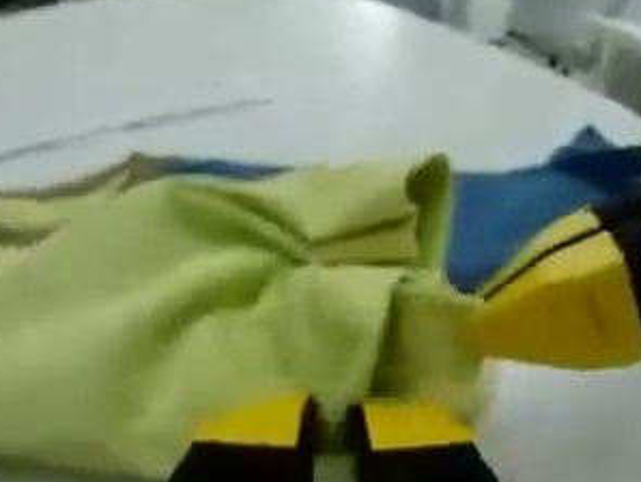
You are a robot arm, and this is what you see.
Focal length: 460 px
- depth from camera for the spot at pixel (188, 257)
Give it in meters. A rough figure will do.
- around 0.15 meters
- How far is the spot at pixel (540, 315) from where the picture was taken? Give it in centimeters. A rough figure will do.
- around 10 centimeters
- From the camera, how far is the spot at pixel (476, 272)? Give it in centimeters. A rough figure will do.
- around 20 centimeters
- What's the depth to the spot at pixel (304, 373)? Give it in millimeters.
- around 128 millimeters
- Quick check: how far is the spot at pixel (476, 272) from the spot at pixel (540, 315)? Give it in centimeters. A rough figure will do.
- around 11 centimeters
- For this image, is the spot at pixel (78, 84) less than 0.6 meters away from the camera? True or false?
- true
